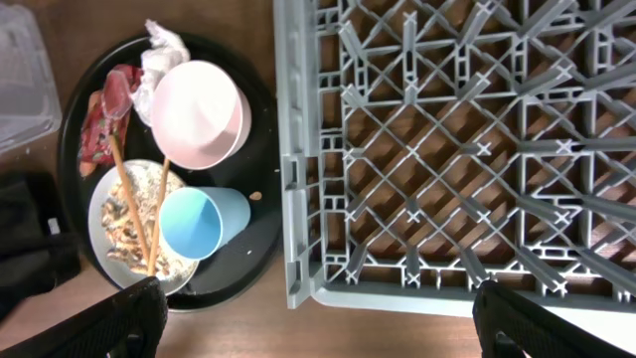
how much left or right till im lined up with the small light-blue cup left: 0.131 meters
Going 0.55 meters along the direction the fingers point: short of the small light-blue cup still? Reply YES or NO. NO
